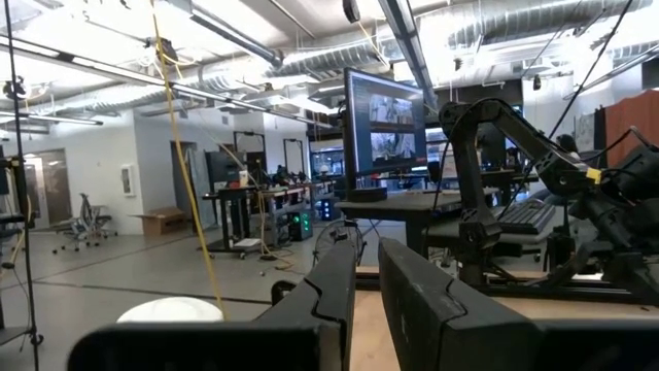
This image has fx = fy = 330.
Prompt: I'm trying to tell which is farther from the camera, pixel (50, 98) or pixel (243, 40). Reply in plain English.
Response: As for pixel (50, 98) and pixel (243, 40), the farther away is pixel (50, 98).

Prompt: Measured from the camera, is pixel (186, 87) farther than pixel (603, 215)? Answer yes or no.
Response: Yes.

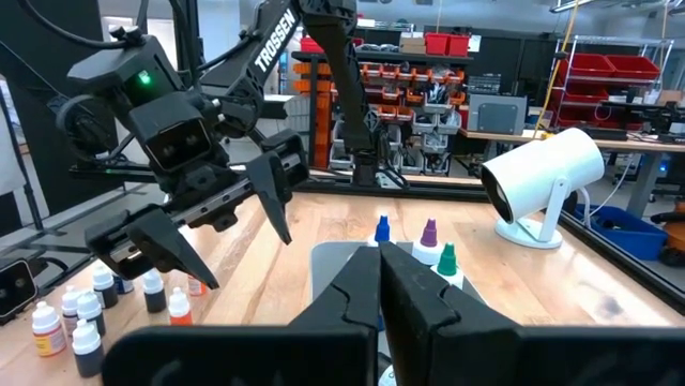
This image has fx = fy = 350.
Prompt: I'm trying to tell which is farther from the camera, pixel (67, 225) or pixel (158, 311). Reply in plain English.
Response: As for pixel (67, 225) and pixel (158, 311), the farther away is pixel (67, 225).

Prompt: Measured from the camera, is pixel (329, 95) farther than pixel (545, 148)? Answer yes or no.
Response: Yes.

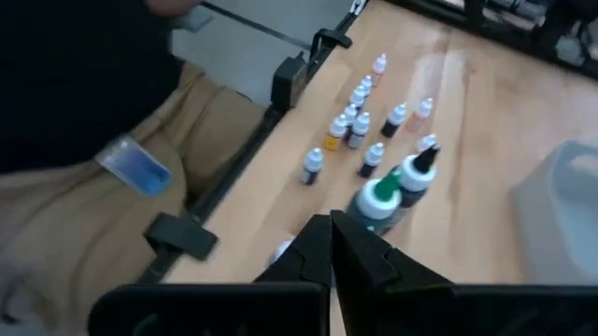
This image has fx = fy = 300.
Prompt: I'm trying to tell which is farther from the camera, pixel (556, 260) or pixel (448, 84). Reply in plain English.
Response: As for pixel (556, 260) and pixel (448, 84), the farther away is pixel (448, 84).

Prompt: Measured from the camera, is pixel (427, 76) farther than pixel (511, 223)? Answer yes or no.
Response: Yes.

